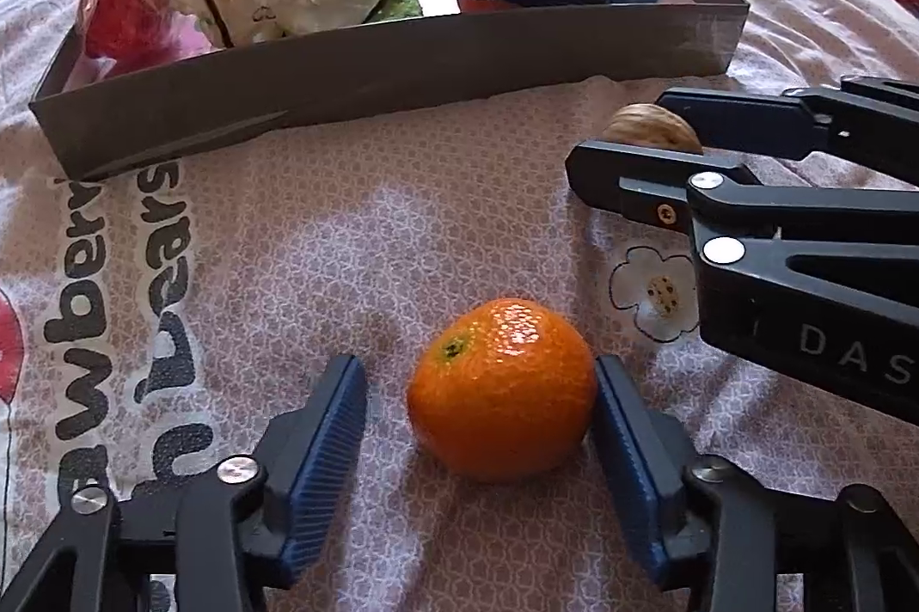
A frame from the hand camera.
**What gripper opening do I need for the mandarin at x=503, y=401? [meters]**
Close to 0.039 m.

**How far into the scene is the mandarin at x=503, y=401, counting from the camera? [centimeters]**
Estimated at 9.6 cm.

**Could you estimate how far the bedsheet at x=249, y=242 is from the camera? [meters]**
I'd estimate 0.138 m.

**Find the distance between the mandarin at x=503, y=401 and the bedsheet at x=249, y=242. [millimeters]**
About 85 mm, straight-line.

